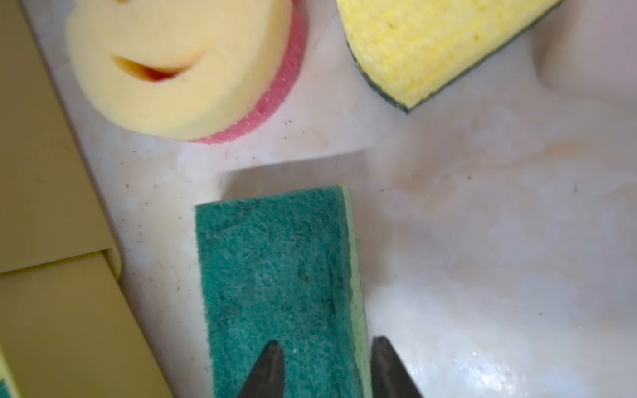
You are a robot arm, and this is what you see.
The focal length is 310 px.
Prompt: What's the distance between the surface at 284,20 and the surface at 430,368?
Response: 149 millimetres

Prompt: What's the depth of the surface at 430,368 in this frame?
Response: 134 millimetres

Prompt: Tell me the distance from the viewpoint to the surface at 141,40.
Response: 127 millimetres

